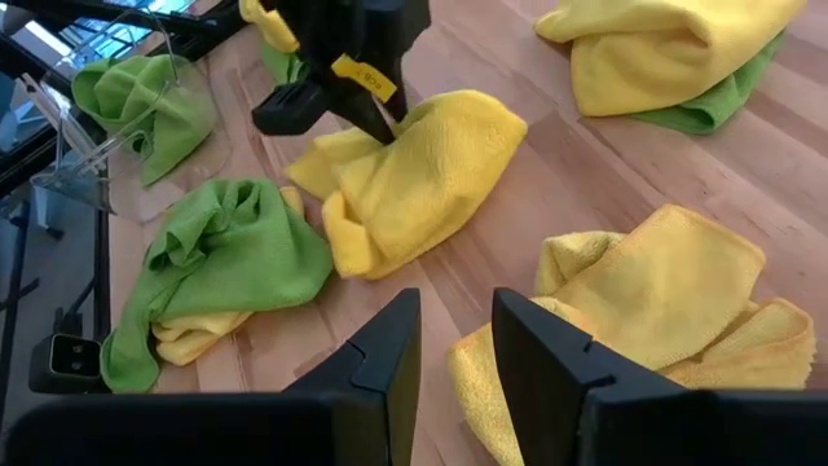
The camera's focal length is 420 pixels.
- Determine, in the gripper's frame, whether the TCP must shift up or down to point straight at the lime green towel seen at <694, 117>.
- up
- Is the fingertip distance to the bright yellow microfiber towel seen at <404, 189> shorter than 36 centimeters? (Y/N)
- Y
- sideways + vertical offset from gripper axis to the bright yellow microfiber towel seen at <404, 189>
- left 2.5 centimeters, then down 2.6 centimeters
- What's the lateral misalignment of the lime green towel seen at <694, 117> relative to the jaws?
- right 19.3 centimeters
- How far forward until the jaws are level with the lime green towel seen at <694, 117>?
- 22.8 centimeters
